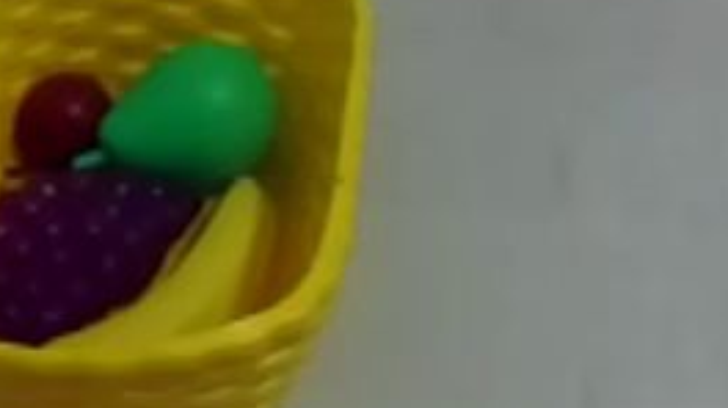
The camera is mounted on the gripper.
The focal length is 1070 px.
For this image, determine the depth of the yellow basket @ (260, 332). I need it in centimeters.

34.8

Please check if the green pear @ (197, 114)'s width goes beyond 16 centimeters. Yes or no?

no

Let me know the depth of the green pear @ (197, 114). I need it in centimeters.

45.5

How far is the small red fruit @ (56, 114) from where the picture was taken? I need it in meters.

0.477

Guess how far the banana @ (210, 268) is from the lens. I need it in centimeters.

42.0

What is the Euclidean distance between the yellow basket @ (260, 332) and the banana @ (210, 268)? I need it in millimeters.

78

